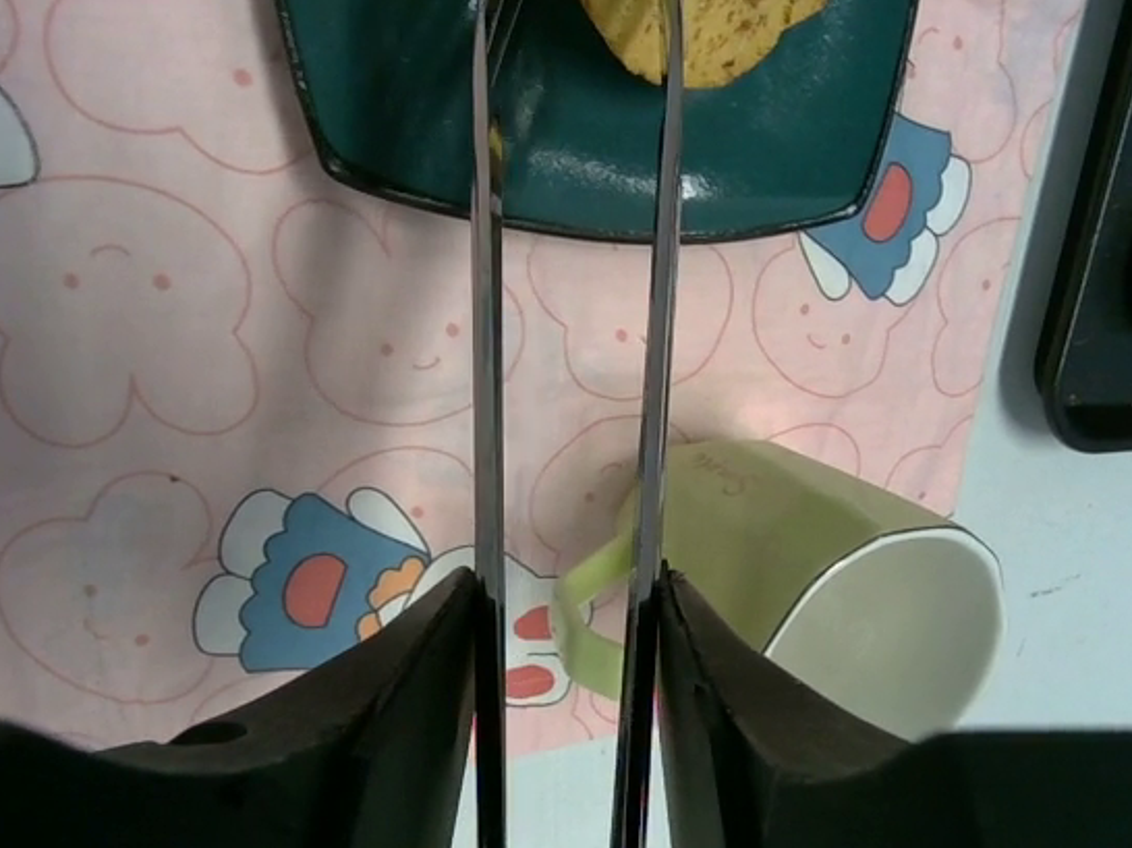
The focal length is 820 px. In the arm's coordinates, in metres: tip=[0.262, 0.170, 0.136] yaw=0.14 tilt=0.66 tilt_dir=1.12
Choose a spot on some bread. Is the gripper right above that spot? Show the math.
Bread: at (716, 30)
Where the gripper would land: (428, 424)
Error right in the image ~ 0.075 m
Error up in the image ~ 0.111 m
Image right, in the arm's axes = (cos(yaw), sin(yaw)) = (cos(0.14), sin(0.14)) = (0.990, 0.140)
Image up, in the arm's axes = (-sin(yaw), cos(yaw)) = (-0.140, 0.990)
Move = error right * image right + error up * image up = 0.075 * (0.990, 0.140) + 0.111 * (-0.140, 0.990) = (0.059, 0.120) m
Goal = tip + move = (0.262, 0.170) + (0.059, 0.120) = (0.321, 0.290) m
Length of the move = sqrt(0.059**2 + 0.120**2) = 0.134 m
Lined up (within 0.02 m)? 0.134 >= 0.02, so no
